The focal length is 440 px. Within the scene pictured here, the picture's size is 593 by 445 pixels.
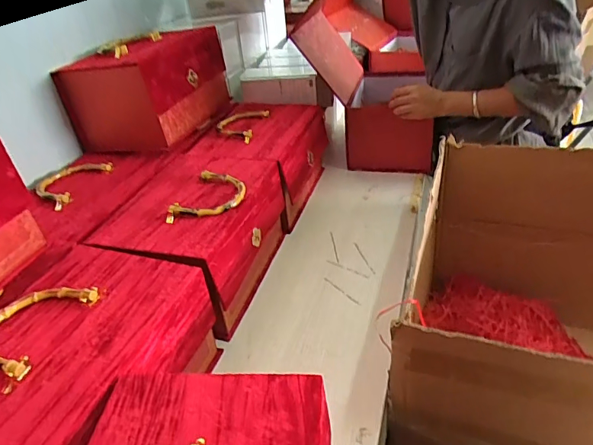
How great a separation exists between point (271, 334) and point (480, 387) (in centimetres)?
32.3

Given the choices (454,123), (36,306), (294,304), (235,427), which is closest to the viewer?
(235,427)

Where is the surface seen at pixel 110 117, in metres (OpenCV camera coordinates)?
(-0.375, -0.212, 0.888)

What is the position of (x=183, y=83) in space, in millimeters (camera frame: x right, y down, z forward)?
(-236, -291, 918)

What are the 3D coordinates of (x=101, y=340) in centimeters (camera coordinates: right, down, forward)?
(-22.5, 13.7, 50.7)

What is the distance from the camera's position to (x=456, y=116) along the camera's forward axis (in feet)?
3.088

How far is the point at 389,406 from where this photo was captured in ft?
1.922

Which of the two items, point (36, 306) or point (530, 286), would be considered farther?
point (530, 286)

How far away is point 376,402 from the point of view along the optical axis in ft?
1.941

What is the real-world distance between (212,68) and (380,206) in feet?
1.626

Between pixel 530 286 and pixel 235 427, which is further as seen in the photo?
pixel 530 286

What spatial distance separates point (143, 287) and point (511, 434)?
49.3 cm

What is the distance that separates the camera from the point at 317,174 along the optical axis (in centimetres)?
107.5

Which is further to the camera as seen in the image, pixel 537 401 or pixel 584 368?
pixel 537 401

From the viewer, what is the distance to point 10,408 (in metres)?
0.439

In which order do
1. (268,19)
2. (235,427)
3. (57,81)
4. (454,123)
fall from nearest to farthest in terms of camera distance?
(235,427), (57,81), (454,123), (268,19)

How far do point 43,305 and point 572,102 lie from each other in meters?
0.939

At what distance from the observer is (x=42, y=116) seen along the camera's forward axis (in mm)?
948

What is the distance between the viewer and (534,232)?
2.968 feet

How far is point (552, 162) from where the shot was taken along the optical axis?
0.798 meters

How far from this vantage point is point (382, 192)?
101.3cm

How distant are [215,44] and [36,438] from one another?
857 mm

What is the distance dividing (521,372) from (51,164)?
3.390 ft
